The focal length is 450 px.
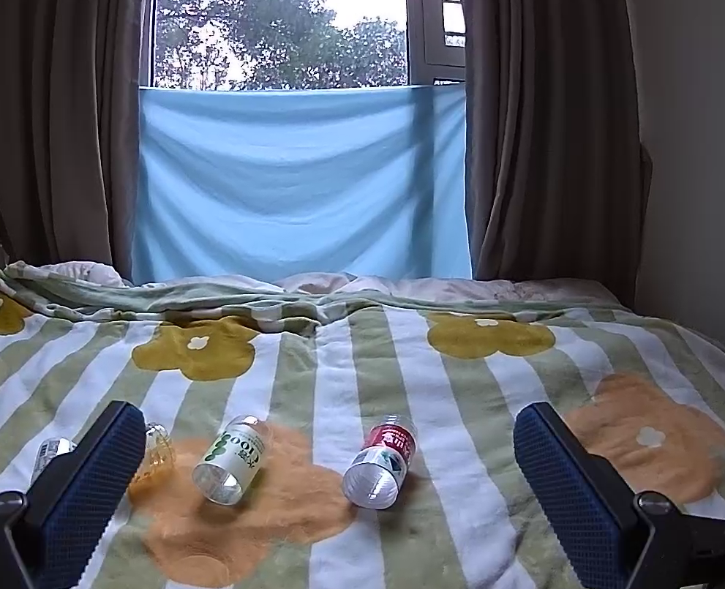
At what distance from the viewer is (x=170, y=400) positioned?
651 millimetres

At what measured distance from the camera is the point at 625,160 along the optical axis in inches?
45.53

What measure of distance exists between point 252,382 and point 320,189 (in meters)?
0.78

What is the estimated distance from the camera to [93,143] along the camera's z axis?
103.6cm

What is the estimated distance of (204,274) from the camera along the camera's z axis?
1.38 metres

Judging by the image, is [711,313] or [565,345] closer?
[565,345]

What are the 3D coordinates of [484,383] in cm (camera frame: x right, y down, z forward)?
(19.3, 13.9, 68.3)

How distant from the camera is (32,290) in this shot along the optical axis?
861mm

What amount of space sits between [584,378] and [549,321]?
0.28 m

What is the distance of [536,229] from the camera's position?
125.8 centimetres

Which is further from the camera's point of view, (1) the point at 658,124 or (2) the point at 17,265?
(1) the point at 658,124

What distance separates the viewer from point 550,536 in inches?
15.98

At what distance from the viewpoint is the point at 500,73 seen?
1117 millimetres

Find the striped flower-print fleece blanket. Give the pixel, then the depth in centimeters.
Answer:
[399,571], 36.1 centimeters

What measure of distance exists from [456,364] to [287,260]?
79.6 cm

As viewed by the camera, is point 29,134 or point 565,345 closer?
point 565,345

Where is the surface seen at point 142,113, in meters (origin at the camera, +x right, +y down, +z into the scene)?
(-0.683, -0.570, 1.207)

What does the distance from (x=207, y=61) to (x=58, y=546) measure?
1479 millimetres
